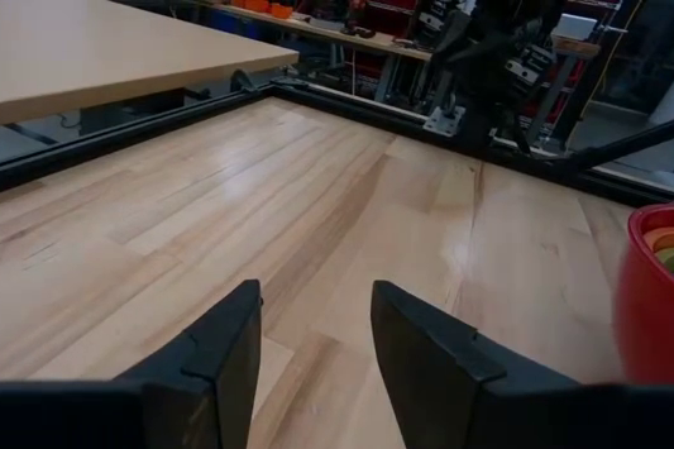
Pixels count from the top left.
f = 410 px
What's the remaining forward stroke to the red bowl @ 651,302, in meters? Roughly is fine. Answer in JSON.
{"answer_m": 0.09}
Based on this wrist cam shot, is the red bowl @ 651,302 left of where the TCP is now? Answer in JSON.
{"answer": false}
